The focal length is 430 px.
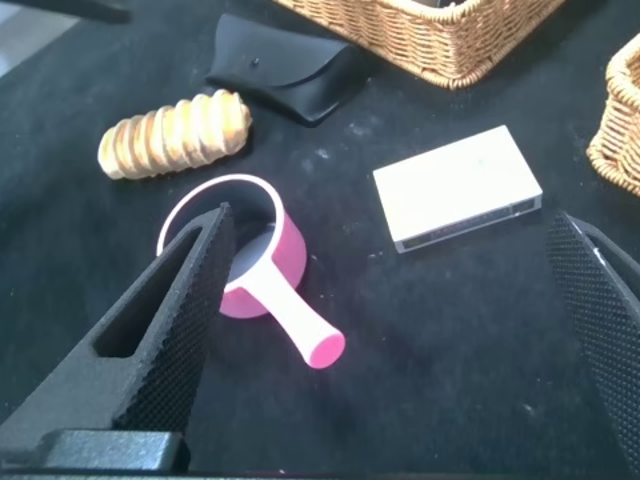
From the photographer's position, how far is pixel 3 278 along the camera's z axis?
1.390 ft

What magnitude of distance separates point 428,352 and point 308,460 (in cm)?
9.1

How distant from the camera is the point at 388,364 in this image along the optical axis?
0.253 m

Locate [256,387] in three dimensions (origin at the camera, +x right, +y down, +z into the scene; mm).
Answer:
(-39, 93, 277)

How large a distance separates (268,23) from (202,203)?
0.293 meters

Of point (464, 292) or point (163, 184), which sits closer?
point (464, 292)

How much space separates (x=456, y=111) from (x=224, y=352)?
246mm

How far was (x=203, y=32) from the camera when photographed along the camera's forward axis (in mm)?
523

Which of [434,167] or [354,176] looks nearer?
[434,167]

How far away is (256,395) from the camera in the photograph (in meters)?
0.274

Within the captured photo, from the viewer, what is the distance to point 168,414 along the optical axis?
3.42 inches

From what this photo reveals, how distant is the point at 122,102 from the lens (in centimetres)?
50.3

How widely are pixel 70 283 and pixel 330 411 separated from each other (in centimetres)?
26.4

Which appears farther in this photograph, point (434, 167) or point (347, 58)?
point (347, 58)

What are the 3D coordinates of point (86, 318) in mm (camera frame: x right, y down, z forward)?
(-186, 62, 361)

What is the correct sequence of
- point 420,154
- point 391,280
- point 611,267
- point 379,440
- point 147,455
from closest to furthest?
point 147,455 → point 611,267 → point 379,440 → point 391,280 → point 420,154

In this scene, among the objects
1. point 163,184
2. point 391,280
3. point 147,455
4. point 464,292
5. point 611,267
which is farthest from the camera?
point 163,184

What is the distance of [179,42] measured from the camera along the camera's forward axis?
528mm

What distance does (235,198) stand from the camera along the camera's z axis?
30.9 cm

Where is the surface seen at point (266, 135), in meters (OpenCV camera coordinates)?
(-0.047, -0.093, 0.392)

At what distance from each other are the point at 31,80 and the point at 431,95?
550mm

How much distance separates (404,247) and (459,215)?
1.59 inches

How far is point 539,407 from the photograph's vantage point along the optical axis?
21.3cm
